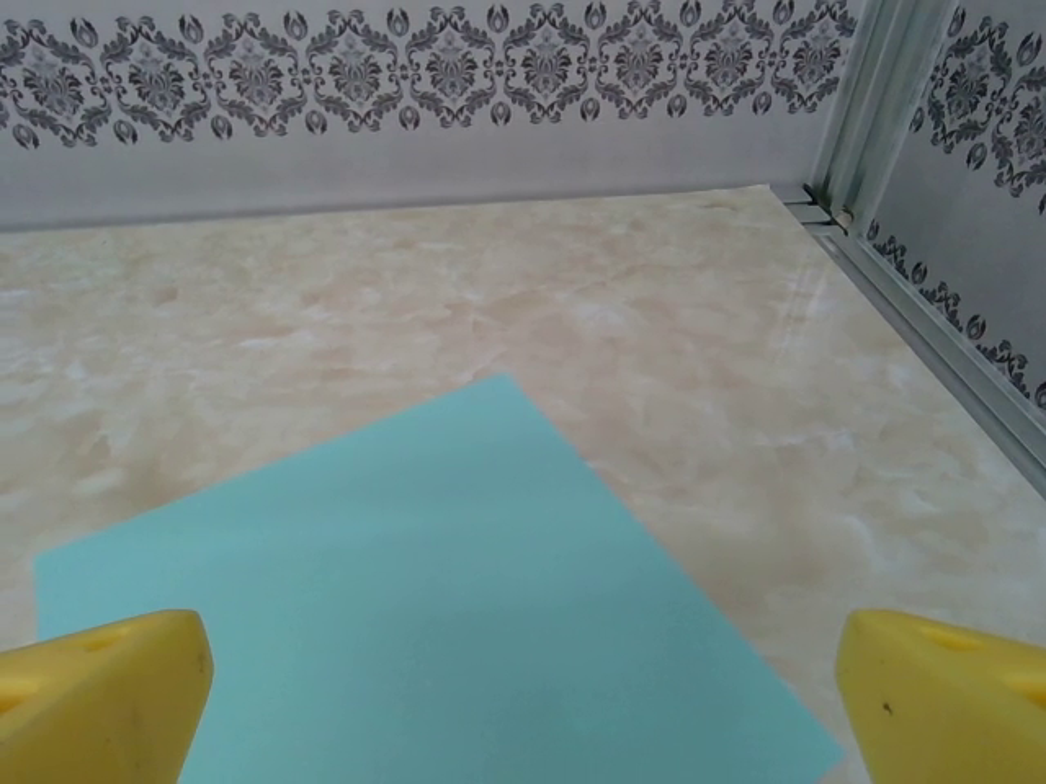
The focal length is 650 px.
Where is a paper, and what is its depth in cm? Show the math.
Location: (433, 605)
Opposite edges: (38, 580), (688, 580)
Apparent size = 688 - 38 = 650 px
Physical size ≈ 21.4 cm
Distance = focal length × physical size / apparent size = 650 × 21.4 / 650 = 21.4 cm
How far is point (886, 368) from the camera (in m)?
0.300
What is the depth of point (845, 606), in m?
0.210
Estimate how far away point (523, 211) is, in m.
0.402
